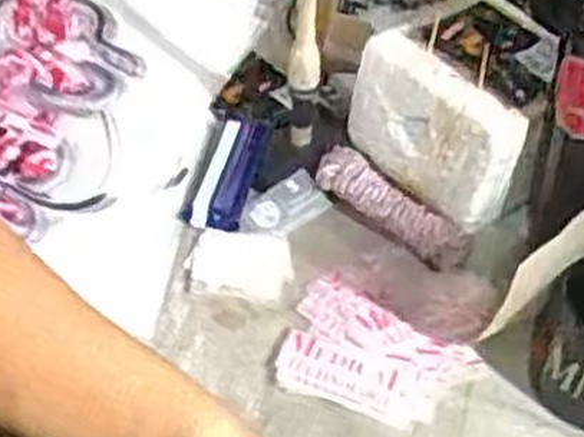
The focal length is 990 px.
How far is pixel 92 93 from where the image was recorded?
88.6cm

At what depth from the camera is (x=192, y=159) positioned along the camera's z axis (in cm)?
84.7

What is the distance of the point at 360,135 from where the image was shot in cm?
84.2

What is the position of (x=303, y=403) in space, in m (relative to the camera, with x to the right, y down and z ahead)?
(0.008, 0.127, 0.695)

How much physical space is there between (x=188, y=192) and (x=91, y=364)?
40.1 centimetres

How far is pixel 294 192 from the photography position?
2.694 feet

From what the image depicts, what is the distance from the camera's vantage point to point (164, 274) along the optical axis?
77.5cm

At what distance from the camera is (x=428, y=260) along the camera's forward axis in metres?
0.781

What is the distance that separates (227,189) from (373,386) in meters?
0.204

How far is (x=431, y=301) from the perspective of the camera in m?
0.765

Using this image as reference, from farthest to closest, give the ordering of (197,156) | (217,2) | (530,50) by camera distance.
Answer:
(217,2), (197,156), (530,50)

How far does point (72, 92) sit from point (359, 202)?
11.20 inches

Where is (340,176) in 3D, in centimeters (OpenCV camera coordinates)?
(4.0, -3.4, 81.1)

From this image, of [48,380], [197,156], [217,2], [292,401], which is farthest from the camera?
[217,2]

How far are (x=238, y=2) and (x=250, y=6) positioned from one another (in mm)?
15

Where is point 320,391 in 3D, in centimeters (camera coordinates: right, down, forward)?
(2.0, 12.1, 70.3)

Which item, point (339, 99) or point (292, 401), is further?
point (339, 99)

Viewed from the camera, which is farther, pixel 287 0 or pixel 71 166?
pixel 287 0

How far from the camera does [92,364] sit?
442 millimetres

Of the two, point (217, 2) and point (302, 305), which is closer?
point (302, 305)

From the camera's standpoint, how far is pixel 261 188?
0.830m

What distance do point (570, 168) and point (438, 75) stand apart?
0.147 m

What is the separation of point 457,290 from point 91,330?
38.2 centimetres
